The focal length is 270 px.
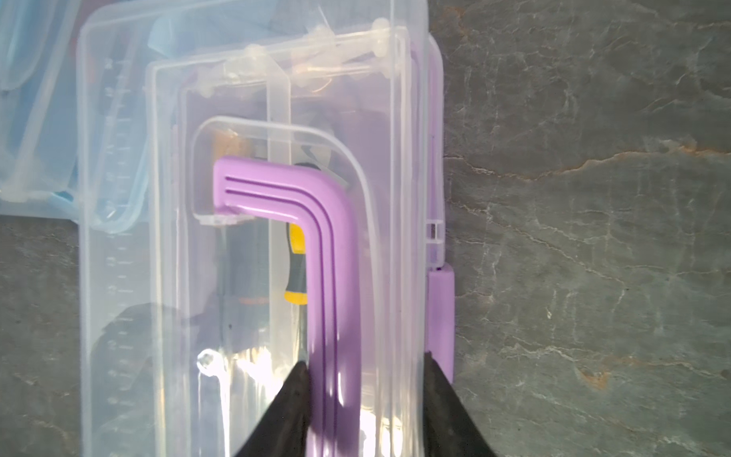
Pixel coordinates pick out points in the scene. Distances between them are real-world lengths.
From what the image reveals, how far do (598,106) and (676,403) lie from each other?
184mm

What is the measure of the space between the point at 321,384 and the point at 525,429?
7.78 inches

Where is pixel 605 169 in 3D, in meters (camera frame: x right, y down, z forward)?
(0.157, -0.036, 0.178)

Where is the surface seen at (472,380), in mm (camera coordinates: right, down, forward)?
(77, 102, 196)

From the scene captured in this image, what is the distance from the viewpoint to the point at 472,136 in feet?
0.630

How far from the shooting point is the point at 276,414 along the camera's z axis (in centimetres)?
7.2

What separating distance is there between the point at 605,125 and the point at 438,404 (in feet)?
0.659

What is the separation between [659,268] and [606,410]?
3.67 inches

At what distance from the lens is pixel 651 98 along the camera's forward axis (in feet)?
0.567

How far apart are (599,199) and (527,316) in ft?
0.280

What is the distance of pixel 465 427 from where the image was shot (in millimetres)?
69

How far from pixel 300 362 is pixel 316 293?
41mm

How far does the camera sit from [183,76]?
10.6 cm

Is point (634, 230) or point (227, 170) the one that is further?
point (634, 230)

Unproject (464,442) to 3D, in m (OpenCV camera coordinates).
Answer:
(0.024, 0.048, 0.065)

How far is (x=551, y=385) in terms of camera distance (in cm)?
18.7

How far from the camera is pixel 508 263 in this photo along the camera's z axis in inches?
7.49

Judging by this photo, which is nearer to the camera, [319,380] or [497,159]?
[319,380]

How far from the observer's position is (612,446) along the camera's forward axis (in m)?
0.182

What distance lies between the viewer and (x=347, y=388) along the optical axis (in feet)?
0.217

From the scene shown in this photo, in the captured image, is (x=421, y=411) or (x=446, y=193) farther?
(x=446, y=193)
